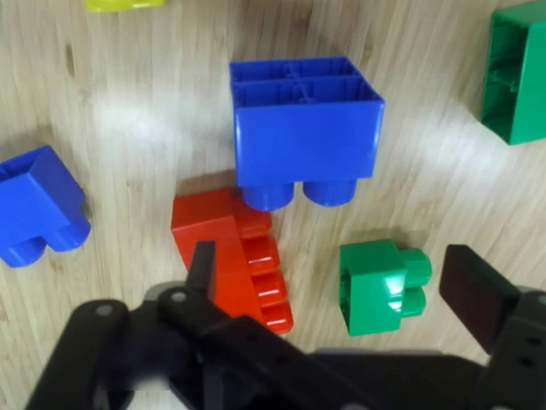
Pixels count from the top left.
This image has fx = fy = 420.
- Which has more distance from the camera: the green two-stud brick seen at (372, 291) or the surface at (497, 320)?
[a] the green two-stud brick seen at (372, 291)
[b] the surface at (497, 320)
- [a] the green two-stud brick seen at (372, 291)
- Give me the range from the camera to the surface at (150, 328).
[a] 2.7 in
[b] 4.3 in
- [b] 4.3 in
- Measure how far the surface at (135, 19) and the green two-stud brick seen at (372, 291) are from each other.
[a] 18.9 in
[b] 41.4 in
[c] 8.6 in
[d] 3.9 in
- [c] 8.6 in
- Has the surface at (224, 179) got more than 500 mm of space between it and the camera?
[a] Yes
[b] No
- [b] No
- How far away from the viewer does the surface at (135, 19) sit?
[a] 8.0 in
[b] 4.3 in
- [a] 8.0 in
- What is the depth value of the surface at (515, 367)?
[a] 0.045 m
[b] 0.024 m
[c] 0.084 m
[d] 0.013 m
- [c] 0.084 m
